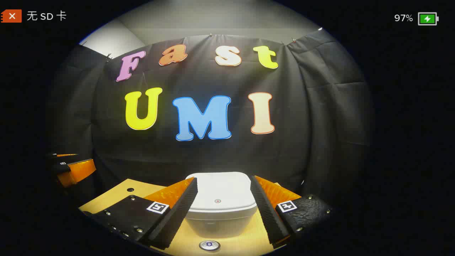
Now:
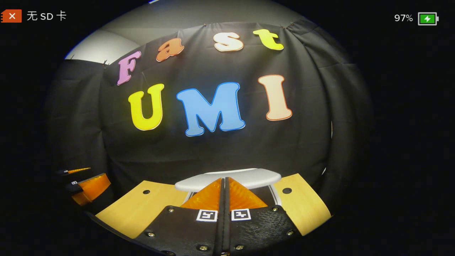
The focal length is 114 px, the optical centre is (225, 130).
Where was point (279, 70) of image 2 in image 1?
[269, 88]
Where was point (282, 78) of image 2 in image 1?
[270, 96]
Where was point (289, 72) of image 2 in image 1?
[278, 91]
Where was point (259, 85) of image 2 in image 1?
[248, 100]
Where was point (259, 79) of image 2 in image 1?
[249, 96]
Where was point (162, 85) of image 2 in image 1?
[160, 89]
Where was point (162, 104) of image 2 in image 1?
[157, 107]
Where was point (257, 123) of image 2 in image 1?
[242, 134]
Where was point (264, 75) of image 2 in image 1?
[254, 92]
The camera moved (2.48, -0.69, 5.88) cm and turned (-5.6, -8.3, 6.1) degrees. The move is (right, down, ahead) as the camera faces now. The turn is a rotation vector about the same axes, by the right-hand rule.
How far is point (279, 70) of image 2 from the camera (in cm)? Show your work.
Same point in image 1: (269, 88)
Lens distortion: too large to triangulate
Estimated depth ~ 53.0 cm
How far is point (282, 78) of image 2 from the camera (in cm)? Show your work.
Same point in image 1: (270, 96)
Lens distortion: too large to triangulate
Estimated depth ~ 53.9 cm
